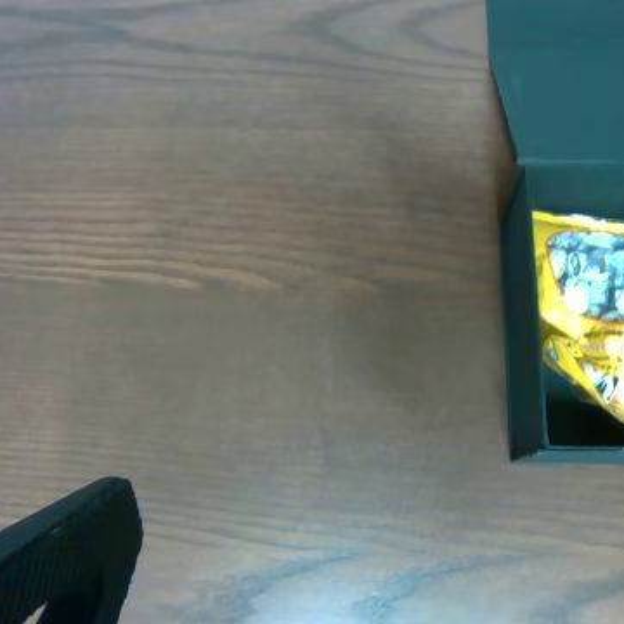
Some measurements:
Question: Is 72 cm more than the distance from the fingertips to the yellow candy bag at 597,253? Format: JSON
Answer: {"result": true}

